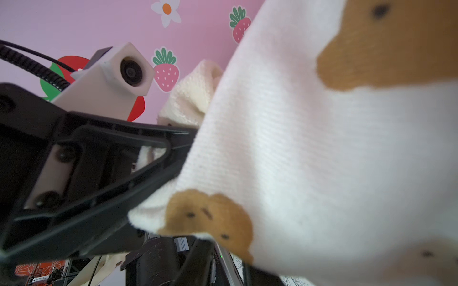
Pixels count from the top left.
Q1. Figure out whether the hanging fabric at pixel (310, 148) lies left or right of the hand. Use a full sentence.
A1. To bring the tool in line with the hanging fabric at pixel (310, 148), nudge it right.

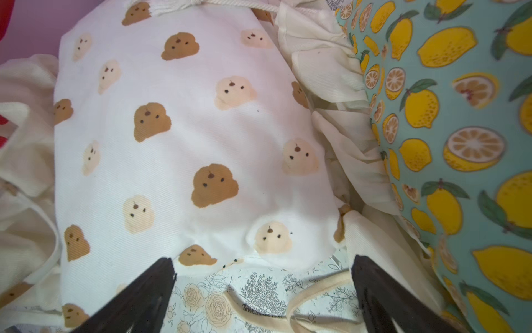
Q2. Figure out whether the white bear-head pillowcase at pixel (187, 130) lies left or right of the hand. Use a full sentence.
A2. To bring the tool in line with the white bear-head pillowcase at pixel (187, 130), nudge it left.

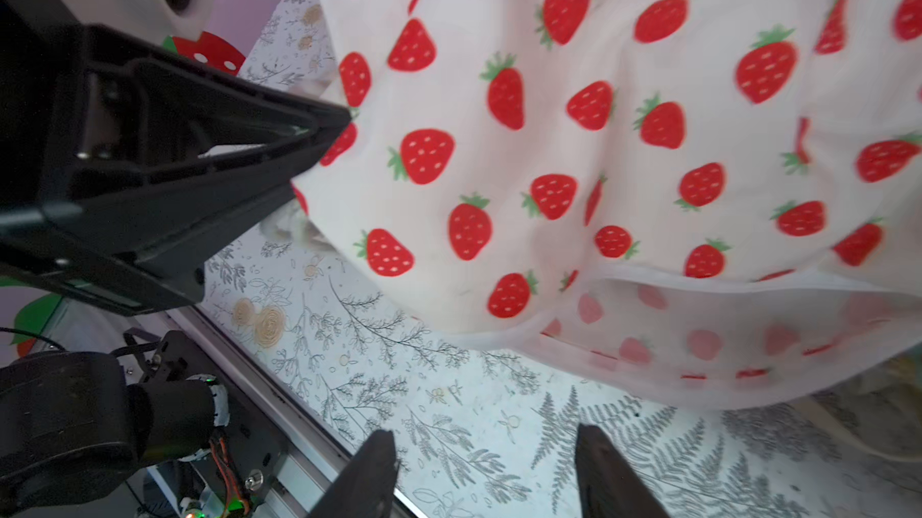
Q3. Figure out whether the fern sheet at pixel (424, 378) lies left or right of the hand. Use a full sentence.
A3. To bring the tool in line with the fern sheet at pixel (424, 378), nudge it left.

